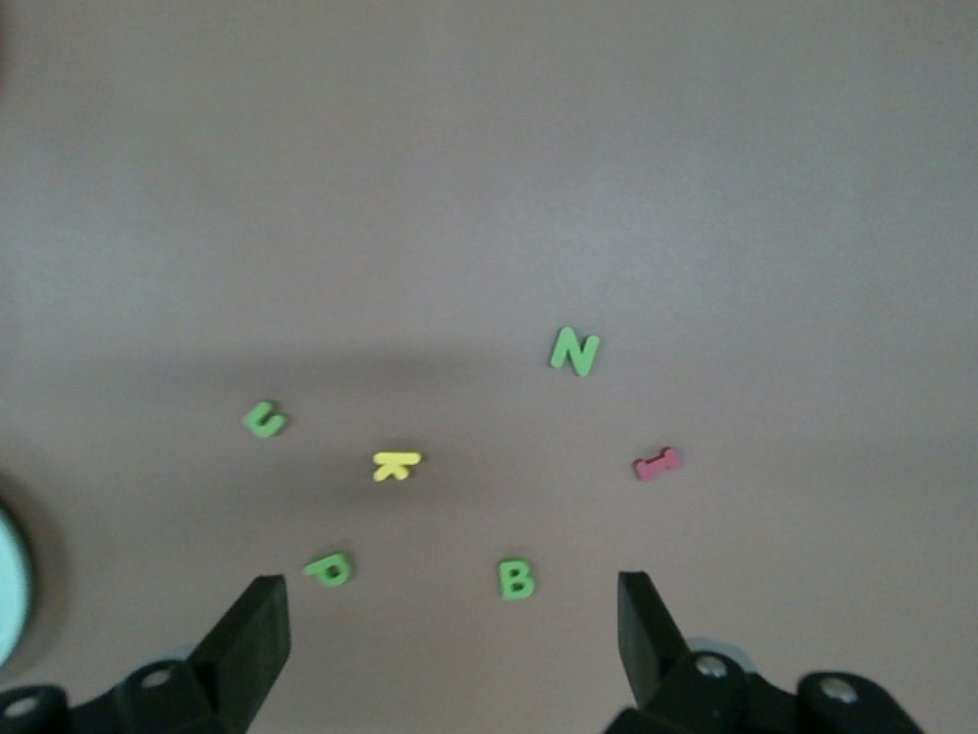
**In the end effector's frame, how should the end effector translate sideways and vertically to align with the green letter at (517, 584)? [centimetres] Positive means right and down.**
(3.3, 14.4)

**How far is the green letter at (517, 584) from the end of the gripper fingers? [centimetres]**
32.1

